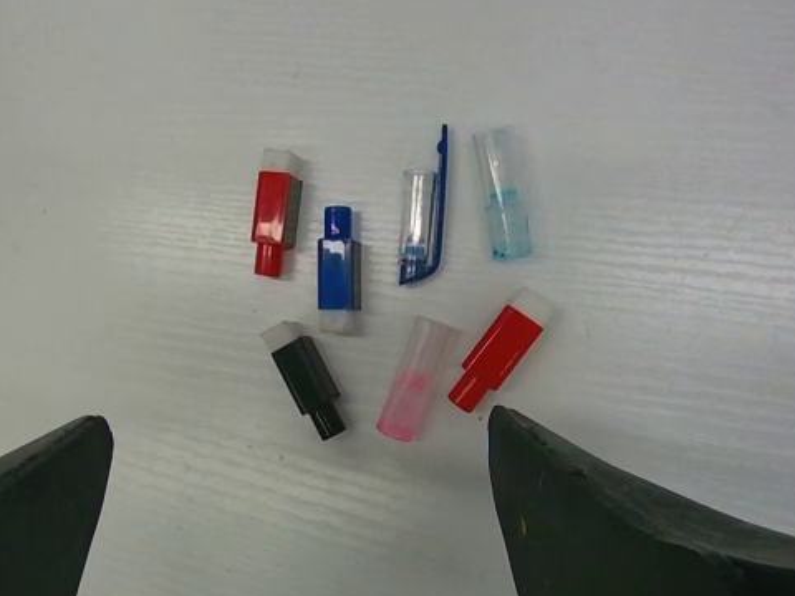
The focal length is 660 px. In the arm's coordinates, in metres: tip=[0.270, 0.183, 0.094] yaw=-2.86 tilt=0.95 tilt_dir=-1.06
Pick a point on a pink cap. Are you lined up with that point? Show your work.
Pink cap: pixel (409, 398)
Going straight down, the gripper lands at: (366, 410)
Gap right in the picture ~ 0.016 m
Gap up in the picture ~ 0.005 m
Picture right, in the arm's axes = (cos(yaw), sin(yaw)) = (cos(-2.86), sin(-2.86)) = (-0.961, -0.278)
Picture up, in the arm's axes = (-sin(yaw), cos(yaw)) = (0.278, -0.961)
Move = gap right * picture right + gap up * picture up = 0.016 * (-0.961, -0.278) + 0.005 * (0.278, -0.961) = (-0.014, -0.009) m
Goal = tip + move = (0.270, 0.183) + (-0.014, -0.009) = (0.256, 0.174) m
Distance to move = sqrt((-0.014)**2 + (-0.009)**2) = 0.017 m
Lined up (within 0.02 m)? 0.017 < 0.02, so yes
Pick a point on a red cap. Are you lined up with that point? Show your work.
Red cap: pixel (270, 252)
Going straight down, the gripper lands at: (366, 410)
Gap right in the picture ~ -0.028 m
Gap up in the picture ~ 0.052 m
Picture right, in the arm's axes = (cos(yaw), sin(yaw)) = (cos(-2.86), sin(-2.86)) = (-0.961, -0.278)
Picture up, in the arm's axes = (-sin(yaw), cos(yaw)) = (0.278, -0.961)
Move = gap right * picture right + gap up * picture up = -0.028 * (-0.961, -0.278) + 0.052 * (0.278, -0.961) = (0.041, -0.042) m
Goal = tip + move = (0.270, 0.183) + (0.041, -0.042) = (0.311, 0.141) m
Distance to move = sqrt(0.041**2 + (-0.042)**2) = 0.059 m
Lined up (within 0.02 m)? 0.059 >= 0.02, so no
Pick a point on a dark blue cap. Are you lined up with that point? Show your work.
Dark blue cap: pixel (337, 216)
Going straight down, the gripper lands at: (366, 410)
Gap right in the picture ~ -0.005 m
Gap up in the picture ~ 0.061 m
Picture right, in the arm's axes = (cos(yaw), sin(yaw)) = (cos(-2.86), sin(-2.86)) = (-0.961, -0.278)
Picture up, in the arm's axes = (-sin(yaw), cos(yaw)) = (0.278, -0.961)
Move = gap right * picture right + gap up * picture up = -0.005 * (-0.961, -0.278) + 0.061 * (0.278, -0.961) = (0.022, -0.057) m
Goal = tip + move = (0.270, 0.183) + (0.022, -0.057) = (0.292, 0.126) m
Distance to move = sqrt(0.022**2 + (-0.057)**2) = 0.061 m
Lined up (within 0.02 m)? 0.061 >= 0.02, so no
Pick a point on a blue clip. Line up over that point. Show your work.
Blue clip: pixel (424, 197)
Going straight down, the gripper lands at: (366, 410)
Gap right in the picture ~ 0.021 m
Gap up in the picture ~ 0.066 m
Picture right, in the arm's axes = (cos(yaw), sin(yaw)) = (cos(-2.86), sin(-2.86)) = (-0.961, -0.278)
Picture up, in the arm's axes = (-sin(yaw), cos(yaw)) = (0.278, -0.961)
Move = gap right * picture right + gap up * picture up = 0.021 * (-0.961, -0.278) + 0.066 * (0.278, -0.961) = (-0.002, -0.069) m
Goal = tip + move = (0.270, 0.183) + (-0.002, -0.069) = (0.268, 0.114) m
Distance to move = sqrt((-0.002)**2 + (-0.069)**2) = 0.069 m
Lined up already (within 0.02 m)? 0.069 >= 0.02, so no
